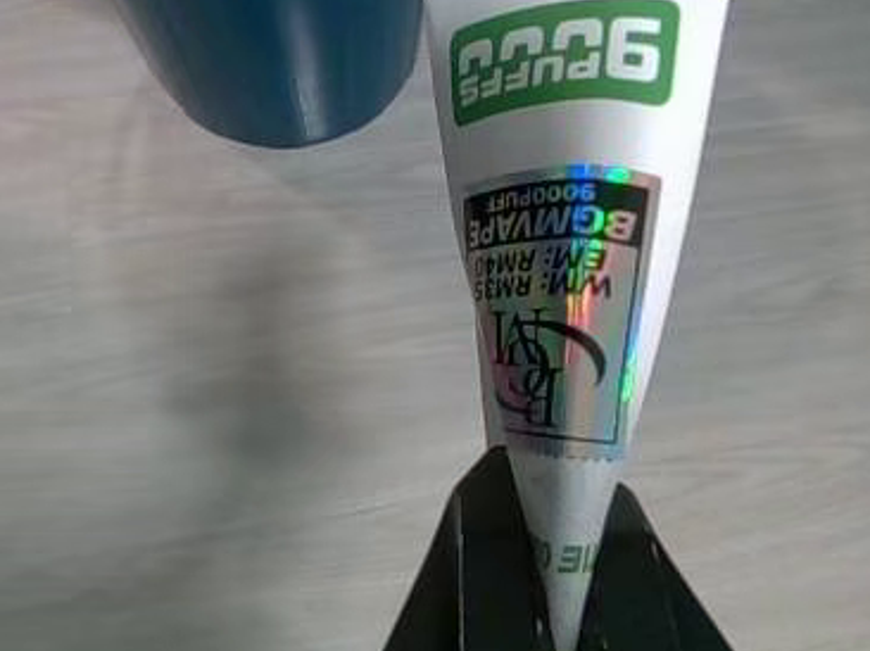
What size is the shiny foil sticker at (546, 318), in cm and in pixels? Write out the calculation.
True span ≈ 2.1 cm
Endpoints: (531, 447), (564, 166)
Apparent span = √((564 − 531)² + (447 − 166)²) = 283 px
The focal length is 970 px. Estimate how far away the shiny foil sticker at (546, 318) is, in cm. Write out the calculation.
Distance = focal length × true span / apparent span = 970 × 2.1 / 283 = 7.2 cm
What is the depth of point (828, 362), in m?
0.755
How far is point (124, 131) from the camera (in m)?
0.787
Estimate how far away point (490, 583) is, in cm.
7.3
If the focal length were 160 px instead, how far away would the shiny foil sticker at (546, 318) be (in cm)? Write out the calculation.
Distance = focal length × true span / apparent span = 160 × 2.1 / 283 = 1.2 cm
